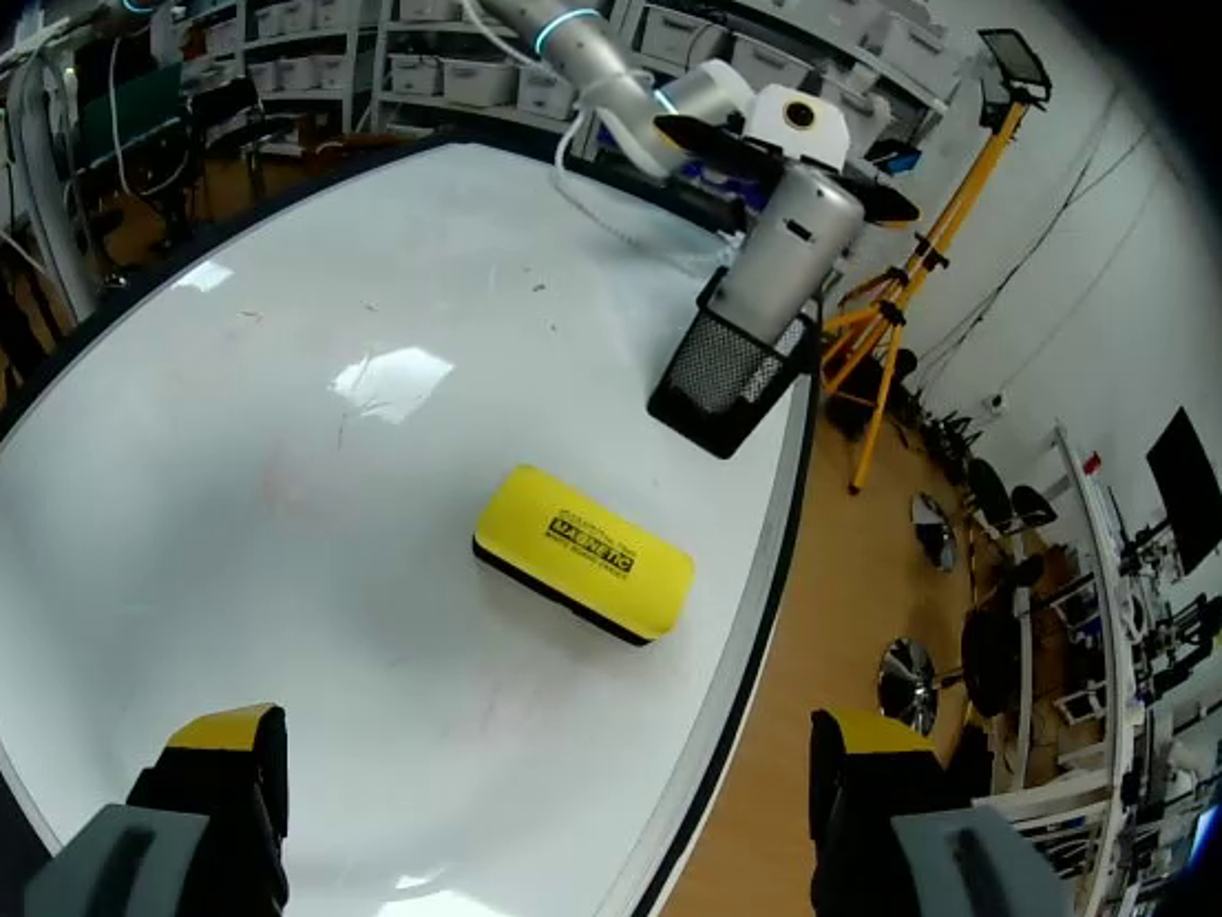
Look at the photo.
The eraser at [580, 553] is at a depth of 9 inches.
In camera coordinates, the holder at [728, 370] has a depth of 10 inches.
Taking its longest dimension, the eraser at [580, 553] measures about 4 inches.
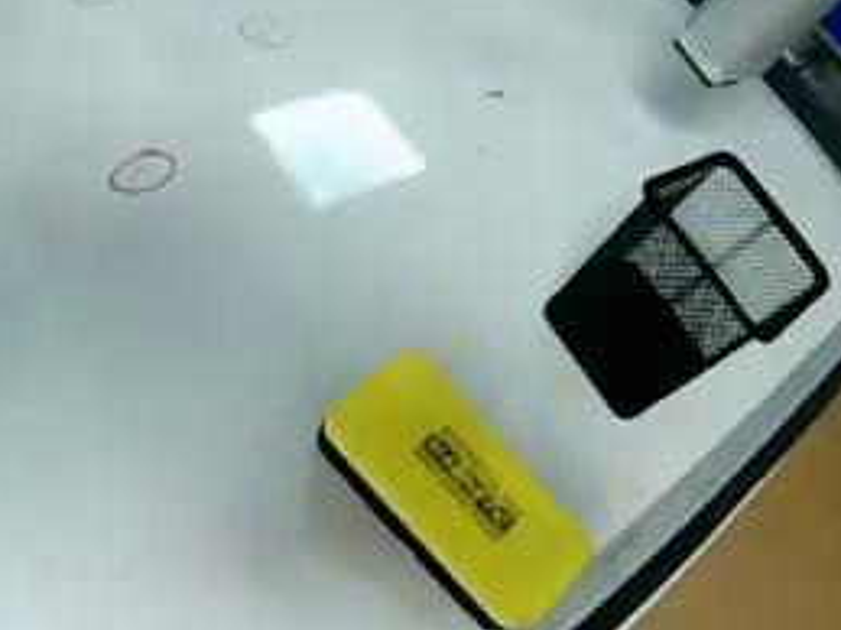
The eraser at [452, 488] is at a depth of 10 inches.
